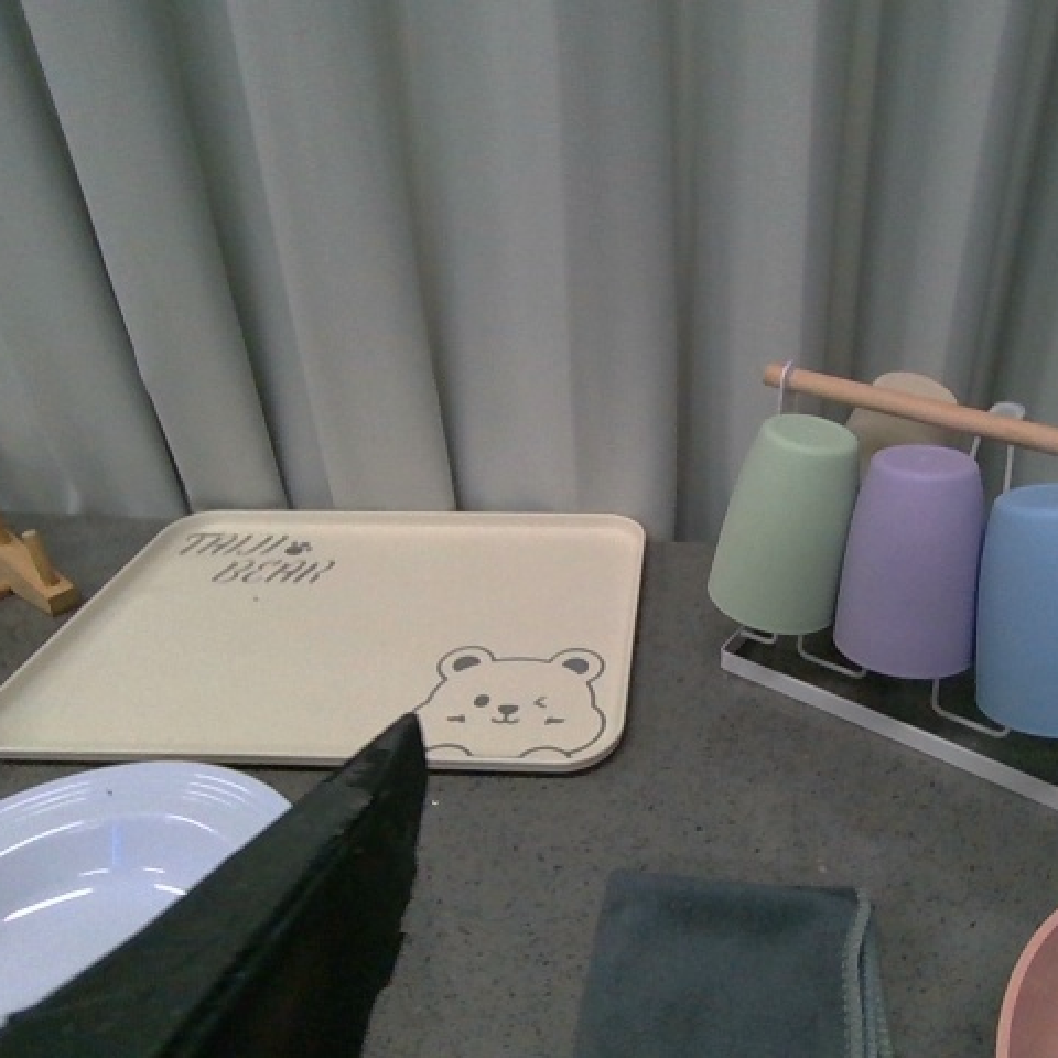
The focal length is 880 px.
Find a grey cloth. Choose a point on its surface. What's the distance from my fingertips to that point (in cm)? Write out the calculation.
Where the fingertips would meet: at (728, 736), depth ≈ 10.0 cm
Grey cloth: at (728, 970), depth ≈ 36.3 cm
Forward = object depth − fingertip depth = 36.3 − 10.0 = 26.3 cm
Right of the fingertips ≈ 2.1 cm
Down from the fingertips ≈ 15.7 cm
Total distance = √(forward² + right² + down²) = √(26.3² + 2.1² + 15.7²) = 30.7 cm
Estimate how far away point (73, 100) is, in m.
0.536
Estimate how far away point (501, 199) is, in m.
0.572
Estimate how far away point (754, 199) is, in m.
0.573
